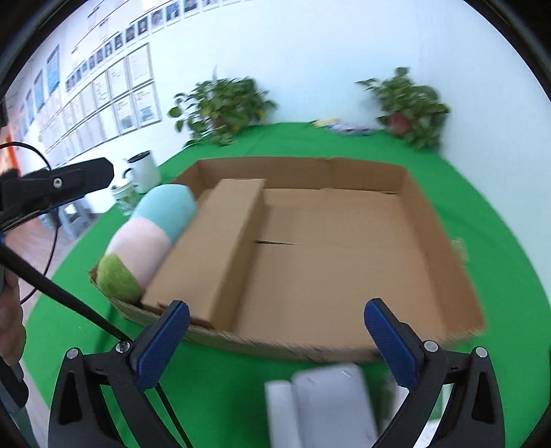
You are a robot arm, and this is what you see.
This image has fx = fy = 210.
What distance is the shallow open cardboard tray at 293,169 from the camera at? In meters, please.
~0.432 meters
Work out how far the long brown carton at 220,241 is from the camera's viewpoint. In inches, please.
~9.6 inches
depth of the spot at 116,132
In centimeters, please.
~136.2 centimeters
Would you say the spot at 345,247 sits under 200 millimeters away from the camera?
no
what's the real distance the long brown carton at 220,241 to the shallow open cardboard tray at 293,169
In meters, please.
~0.261 meters
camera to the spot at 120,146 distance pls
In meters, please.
~1.454 meters
